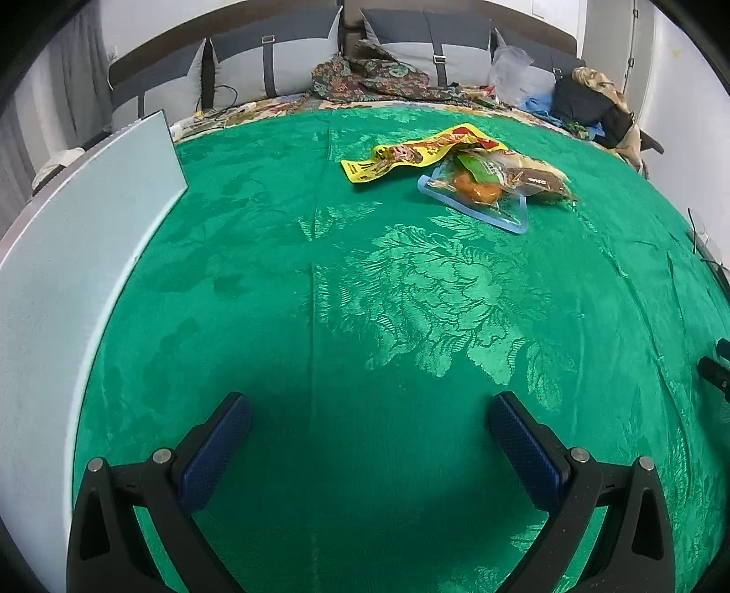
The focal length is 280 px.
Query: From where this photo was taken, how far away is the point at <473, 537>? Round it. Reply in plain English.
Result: Maybe 8cm.
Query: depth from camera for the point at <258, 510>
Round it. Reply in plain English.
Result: Depth: 9cm.
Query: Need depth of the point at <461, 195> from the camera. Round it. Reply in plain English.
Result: The camera is 19cm from the point at <461, 195>.
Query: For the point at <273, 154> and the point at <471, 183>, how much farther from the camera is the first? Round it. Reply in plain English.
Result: by 9cm
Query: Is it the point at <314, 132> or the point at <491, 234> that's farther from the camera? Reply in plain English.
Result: I'd go with the point at <314, 132>.
